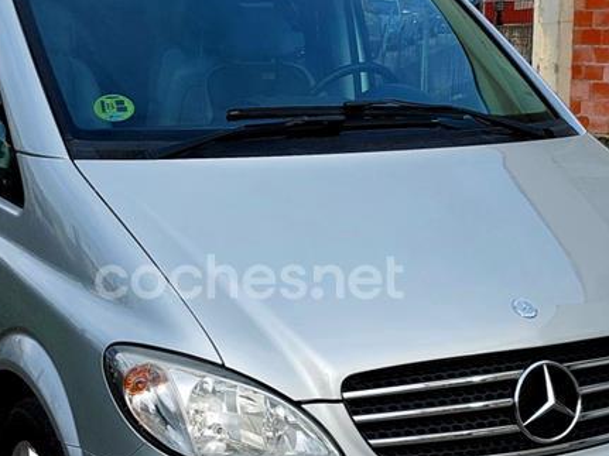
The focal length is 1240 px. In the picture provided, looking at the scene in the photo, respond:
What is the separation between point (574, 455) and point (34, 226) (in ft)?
4.55

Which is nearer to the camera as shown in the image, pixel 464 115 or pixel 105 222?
pixel 105 222

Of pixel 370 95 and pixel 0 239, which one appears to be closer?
pixel 0 239

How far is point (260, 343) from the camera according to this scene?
260cm

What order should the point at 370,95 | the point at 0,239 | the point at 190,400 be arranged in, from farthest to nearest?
1. the point at 370,95
2. the point at 0,239
3. the point at 190,400

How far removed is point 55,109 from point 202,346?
0.96 meters

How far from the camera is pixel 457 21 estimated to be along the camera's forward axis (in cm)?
436

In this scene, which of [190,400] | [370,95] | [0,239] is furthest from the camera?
[370,95]

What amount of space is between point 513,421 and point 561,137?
1.37 m

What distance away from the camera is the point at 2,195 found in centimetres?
323

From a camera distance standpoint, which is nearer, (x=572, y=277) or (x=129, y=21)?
(x=572, y=277)

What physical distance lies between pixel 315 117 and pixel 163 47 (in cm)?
49

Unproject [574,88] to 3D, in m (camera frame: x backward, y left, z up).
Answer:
(-14.99, -3.20, 1.66)

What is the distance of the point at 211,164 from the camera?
10.4 ft

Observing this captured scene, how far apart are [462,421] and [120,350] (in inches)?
29.2

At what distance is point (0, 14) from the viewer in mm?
3460

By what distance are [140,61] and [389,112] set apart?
731 millimetres

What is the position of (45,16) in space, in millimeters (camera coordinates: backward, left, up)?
(-3493, 727, 596)

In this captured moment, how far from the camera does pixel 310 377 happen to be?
2561 millimetres

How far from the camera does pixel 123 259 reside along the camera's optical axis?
9.06 ft

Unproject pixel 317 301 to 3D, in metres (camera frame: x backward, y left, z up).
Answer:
(-2.72, -0.03, -0.16)

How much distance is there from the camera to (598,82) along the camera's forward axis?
1469 centimetres

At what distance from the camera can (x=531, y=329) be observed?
2741mm
